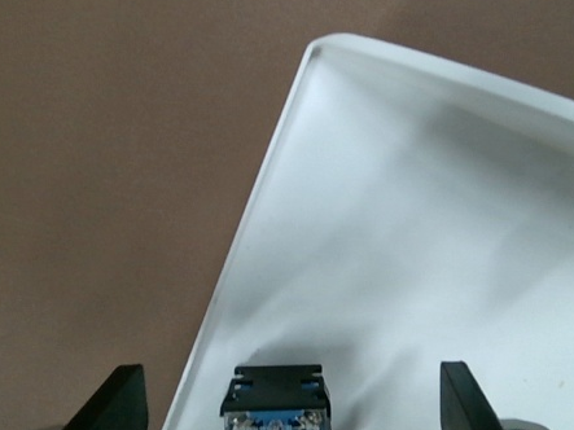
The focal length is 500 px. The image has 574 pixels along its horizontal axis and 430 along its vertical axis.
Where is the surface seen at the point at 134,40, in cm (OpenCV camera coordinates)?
(-7.2, -8.3, 23.9)

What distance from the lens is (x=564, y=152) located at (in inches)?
6.54

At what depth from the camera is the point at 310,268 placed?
0.180 meters

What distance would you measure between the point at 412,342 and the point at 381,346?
0.038ft

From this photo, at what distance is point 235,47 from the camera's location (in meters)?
0.239

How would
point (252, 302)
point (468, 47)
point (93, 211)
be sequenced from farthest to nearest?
point (93, 211) → point (468, 47) → point (252, 302)

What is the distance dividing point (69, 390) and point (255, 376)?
0.481 feet

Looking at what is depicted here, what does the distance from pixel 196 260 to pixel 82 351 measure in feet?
0.256

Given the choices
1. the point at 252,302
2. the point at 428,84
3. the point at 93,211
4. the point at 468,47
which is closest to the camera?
the point at 428,84

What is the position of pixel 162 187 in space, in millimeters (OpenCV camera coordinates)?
(-61, -14, 254)

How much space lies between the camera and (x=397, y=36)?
235mm

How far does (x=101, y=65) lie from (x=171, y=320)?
0.433 feet

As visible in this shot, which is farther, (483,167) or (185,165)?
(185,165)

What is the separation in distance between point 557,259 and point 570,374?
0.152 feet

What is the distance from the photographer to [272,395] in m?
0.169

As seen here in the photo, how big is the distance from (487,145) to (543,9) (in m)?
0.113

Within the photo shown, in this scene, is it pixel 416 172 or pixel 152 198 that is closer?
pixel 416 172

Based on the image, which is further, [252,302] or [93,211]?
[93,211]

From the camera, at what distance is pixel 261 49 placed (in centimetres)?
23.8

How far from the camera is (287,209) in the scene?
175 mm

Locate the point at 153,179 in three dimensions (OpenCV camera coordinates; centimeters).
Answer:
(-6.6, -1.8, 25.3)

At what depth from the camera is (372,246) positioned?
6.99 inches

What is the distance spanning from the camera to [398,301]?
0.596 ft
